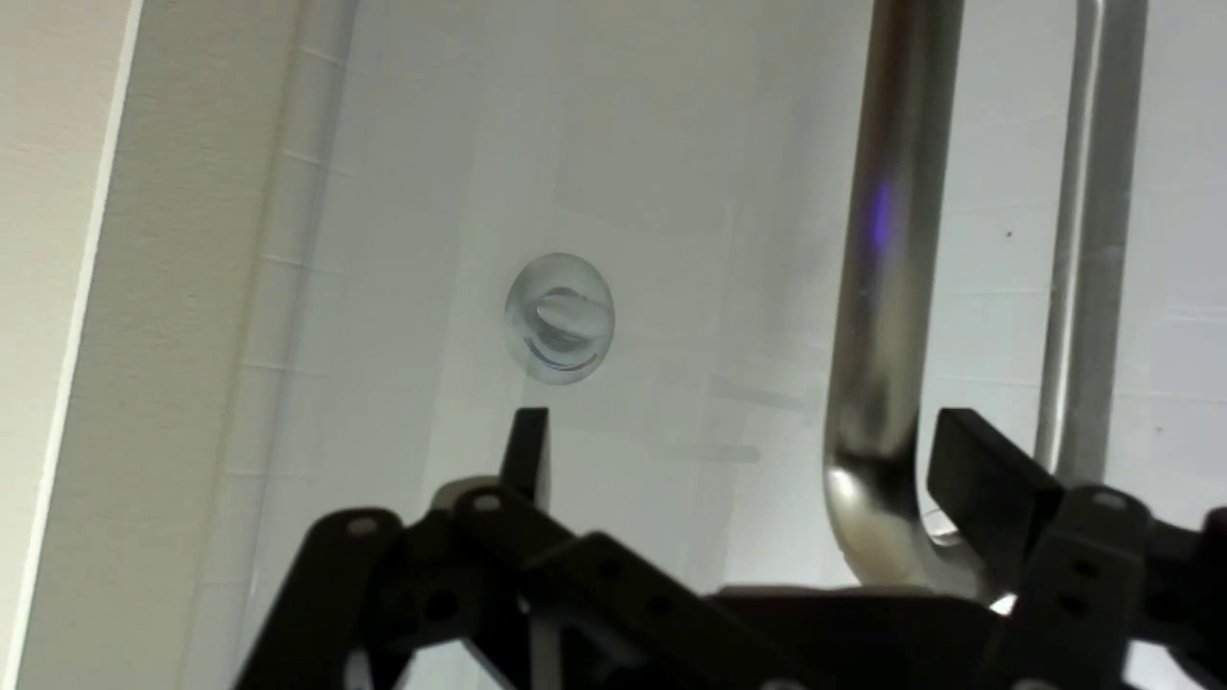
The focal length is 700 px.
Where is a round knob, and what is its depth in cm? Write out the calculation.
Position in the image: (561, 317)
Endpoints: (551, 253), (568, 383)
Size in the image = sqrt((568 - 551)^2 + (383 - 253)^2) = 131 px
Real size ≈ 17.2 cm
Distance from the camera = focal length * real size / size in the image = 700 * 17.2 / 131 = 91.9 cm
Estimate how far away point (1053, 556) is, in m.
0.095
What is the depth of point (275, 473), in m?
0.725
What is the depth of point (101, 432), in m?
0.643
